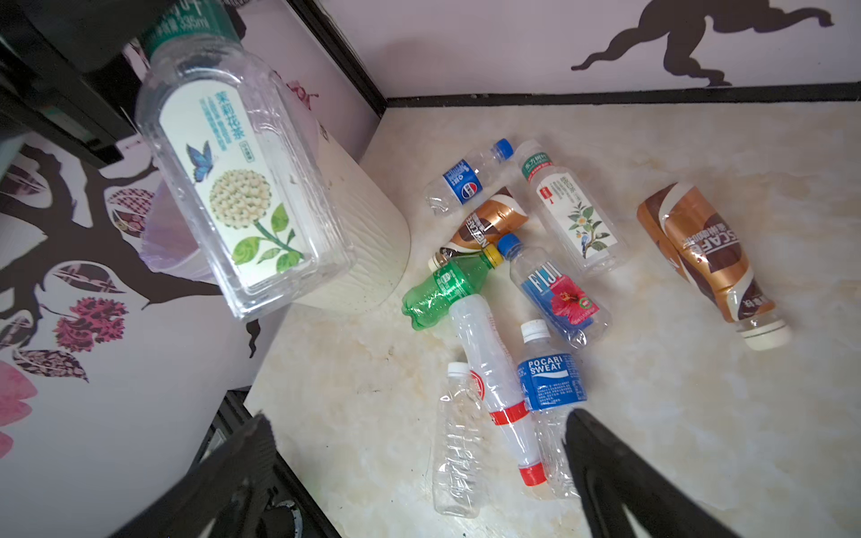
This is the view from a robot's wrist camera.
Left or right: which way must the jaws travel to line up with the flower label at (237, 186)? left
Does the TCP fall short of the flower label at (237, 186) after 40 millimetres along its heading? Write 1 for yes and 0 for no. 1
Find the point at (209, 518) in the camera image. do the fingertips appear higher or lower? higher
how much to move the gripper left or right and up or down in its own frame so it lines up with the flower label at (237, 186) left 72 millimetres, then up 55 millimetres
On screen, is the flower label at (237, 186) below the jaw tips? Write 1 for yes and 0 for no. 0
